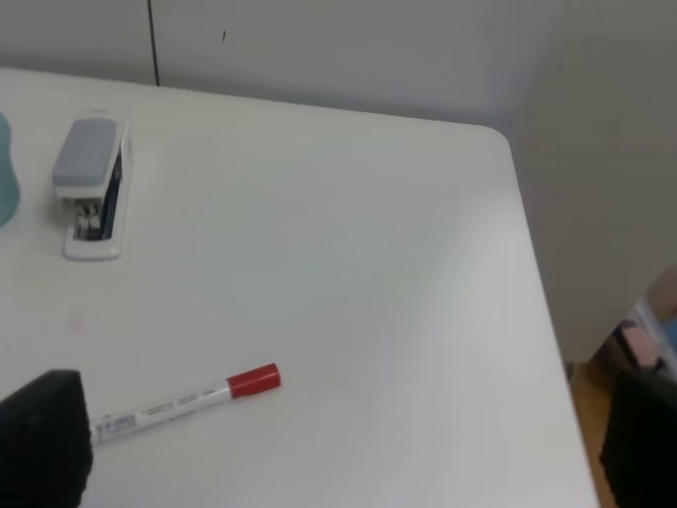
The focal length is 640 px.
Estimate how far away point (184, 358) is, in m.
0.487
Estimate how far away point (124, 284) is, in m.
0.525
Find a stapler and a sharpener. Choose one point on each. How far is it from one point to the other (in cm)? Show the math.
Stapler: pixel (93, 185), depth: about 51.0 cm
Sharpener: pixel (5, 170), depth: about 53.4 cm
Difference across the image: about 8.2 cm
Depth difference = 53.4 - 51.0 = 2.4 cm
Total distance = sqrt(difference across the image^2 + depth difference^2) = sqrt(8.2^2 + 2.4^2) = 8.5 cm
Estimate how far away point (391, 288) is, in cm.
55.6
